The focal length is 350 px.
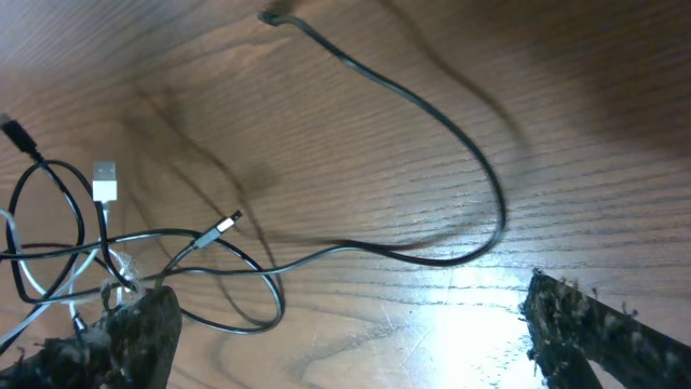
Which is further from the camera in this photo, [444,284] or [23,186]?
[23,186]

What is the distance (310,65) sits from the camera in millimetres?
204

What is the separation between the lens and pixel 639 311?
0.147 meters

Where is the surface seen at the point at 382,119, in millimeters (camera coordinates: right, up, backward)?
(22, 39, -188)

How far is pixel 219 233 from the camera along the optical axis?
26.3cm

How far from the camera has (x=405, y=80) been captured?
7.00 inches

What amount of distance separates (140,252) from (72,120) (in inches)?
6.10

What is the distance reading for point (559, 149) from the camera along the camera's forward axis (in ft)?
0.493

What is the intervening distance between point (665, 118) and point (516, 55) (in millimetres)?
60

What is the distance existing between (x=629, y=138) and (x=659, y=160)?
0.042 ft

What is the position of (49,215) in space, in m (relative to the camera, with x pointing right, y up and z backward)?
(-0.364, -0.028, -0.431)

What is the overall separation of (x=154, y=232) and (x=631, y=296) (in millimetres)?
337

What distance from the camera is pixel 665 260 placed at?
139 millimetres

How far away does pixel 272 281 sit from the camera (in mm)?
254

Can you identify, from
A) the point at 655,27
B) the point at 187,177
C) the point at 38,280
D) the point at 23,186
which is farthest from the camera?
the point at 38,280

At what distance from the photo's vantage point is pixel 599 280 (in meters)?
0.152

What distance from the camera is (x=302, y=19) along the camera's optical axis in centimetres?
20.0

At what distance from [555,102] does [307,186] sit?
13.9 centimetres

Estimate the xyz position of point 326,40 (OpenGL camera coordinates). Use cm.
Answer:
(-0.9, 8.5, -19.5)

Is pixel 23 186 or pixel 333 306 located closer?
pixel 333 306

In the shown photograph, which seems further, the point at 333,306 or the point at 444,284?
the point at 333,306

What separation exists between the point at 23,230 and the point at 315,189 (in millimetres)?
508

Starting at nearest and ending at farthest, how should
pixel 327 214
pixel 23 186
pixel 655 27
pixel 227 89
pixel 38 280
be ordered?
pixel 655 27 → pixel 327 214 → pixel 227 89 → pixel 23 186 → pixel 38 280
